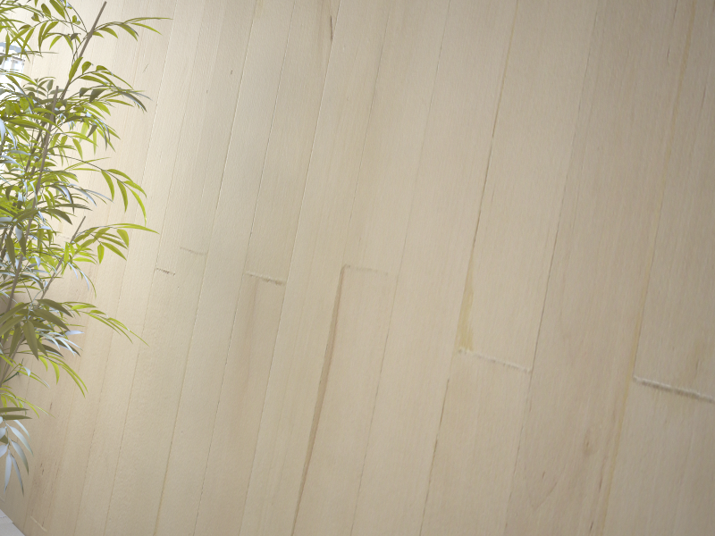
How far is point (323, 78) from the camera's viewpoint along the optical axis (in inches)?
77.9

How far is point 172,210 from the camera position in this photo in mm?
2403

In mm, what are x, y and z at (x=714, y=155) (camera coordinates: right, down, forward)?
(578, -182, 1280)

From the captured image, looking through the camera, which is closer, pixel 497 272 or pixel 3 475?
pixel 497 272

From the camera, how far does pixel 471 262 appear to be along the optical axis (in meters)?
1.60

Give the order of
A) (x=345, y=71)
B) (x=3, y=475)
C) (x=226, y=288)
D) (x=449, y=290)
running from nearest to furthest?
(x=449, y=290) < (x=345, y=71) < (x=226, y=288) < (x=3, y=475)

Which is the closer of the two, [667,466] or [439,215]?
[667,466]

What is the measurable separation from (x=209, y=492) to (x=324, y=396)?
0.51 meters

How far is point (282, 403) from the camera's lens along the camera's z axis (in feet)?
6.39

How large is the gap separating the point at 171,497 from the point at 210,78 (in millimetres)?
1214

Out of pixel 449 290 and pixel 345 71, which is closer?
pixel 449 290

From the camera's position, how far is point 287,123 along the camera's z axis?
2.06 meters

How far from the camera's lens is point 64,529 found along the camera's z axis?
2.63 metres

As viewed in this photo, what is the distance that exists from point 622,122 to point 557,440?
0.58 metres

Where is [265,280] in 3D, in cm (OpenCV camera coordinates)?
(-24, 3, 205)

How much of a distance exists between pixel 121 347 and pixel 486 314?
140 cm

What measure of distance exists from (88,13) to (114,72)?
0.40 meters

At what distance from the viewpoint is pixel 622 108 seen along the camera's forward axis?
140 cm

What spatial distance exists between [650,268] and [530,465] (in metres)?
0.42

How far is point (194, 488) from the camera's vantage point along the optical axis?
2.16 metres

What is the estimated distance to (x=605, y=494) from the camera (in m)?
1.35

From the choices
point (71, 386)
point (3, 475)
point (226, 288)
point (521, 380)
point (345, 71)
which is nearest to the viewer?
point (521, 380)

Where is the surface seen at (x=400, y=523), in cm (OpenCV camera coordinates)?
(9, 52, 165)
